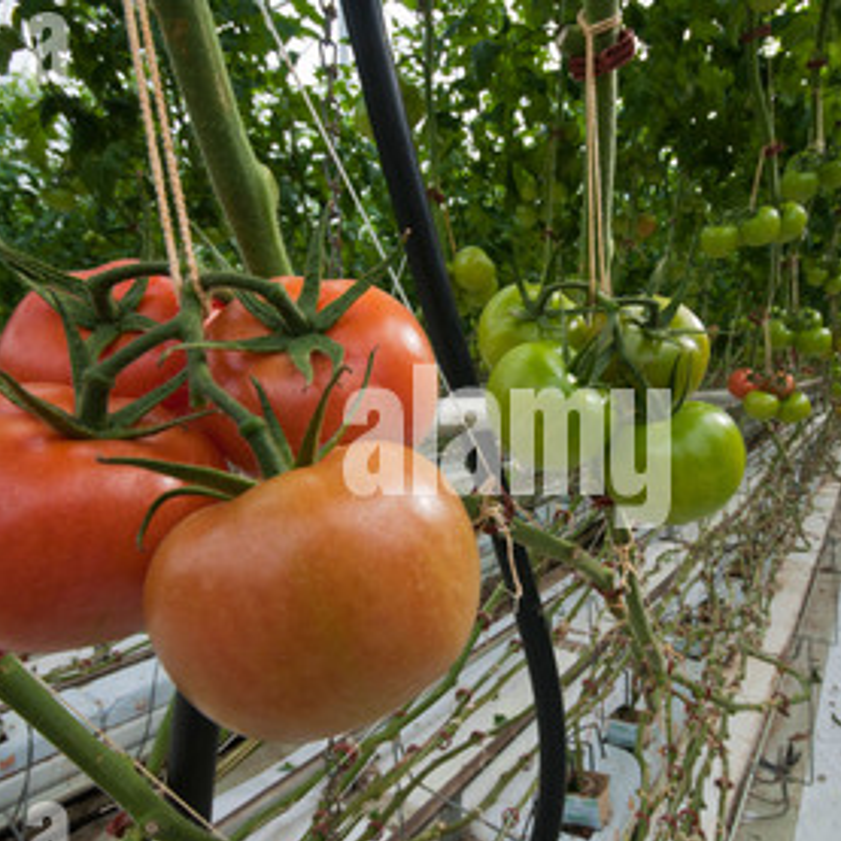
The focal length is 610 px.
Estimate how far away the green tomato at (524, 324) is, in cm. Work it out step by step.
Edges: (475, 346), (585, 317)
Real size: about 8.7 cm
Size in pixels = sqrt((585 - 475)^2 + (346 - 317)^2) = 114 px
Depth = focal length * real size / size in pixels = 610 * 8.7 / 114 = 46.6 cm
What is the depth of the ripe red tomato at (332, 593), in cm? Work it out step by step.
Edges: (162, 666), (475, 530)
Real size: about 11.0 cm
Size in pixels = sqrt((475 - 162)^2 + (666 - 530)^2) = 341 px
Depth = focal length * real size / size in pixels = 610 * 11.0 / 341 = 19.7 cm
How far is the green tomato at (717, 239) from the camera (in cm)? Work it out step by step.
Edges: (699, 241), (740, 241)
Real size: about 6.6 cm
Size in pixels = 740 - 699 = 41 px
Depth = focal length * real size / size in pixels = 610 * 6.6 / 41 = 98.2 cm
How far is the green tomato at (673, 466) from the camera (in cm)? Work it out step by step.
Edges: (610, 458), (746, 458)
Real size: about 10.2 cm
Size in pixels = 746 - 610 = 136 px
Depth = focal length * real size / size in pixels = 610 * 10.2 / 136 = 45.8 cm
